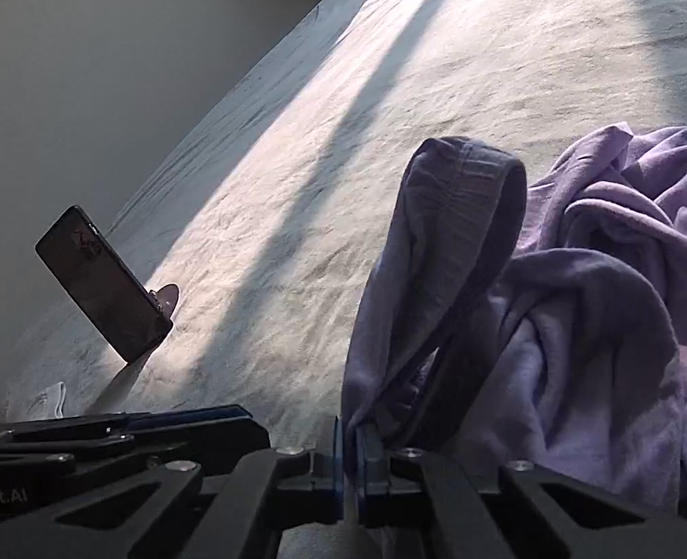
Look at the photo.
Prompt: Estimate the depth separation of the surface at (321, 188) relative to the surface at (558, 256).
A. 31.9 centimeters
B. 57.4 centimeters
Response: A.

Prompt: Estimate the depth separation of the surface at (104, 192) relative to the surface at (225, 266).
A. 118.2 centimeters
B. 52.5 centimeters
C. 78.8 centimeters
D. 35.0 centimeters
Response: A.

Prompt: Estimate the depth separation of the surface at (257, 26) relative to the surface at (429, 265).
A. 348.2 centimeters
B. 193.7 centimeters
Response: B.

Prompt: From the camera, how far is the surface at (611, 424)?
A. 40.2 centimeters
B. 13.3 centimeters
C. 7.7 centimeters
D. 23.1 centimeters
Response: B.

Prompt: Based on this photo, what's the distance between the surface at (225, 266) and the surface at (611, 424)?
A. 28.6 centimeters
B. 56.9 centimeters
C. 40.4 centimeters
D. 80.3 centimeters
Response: C.

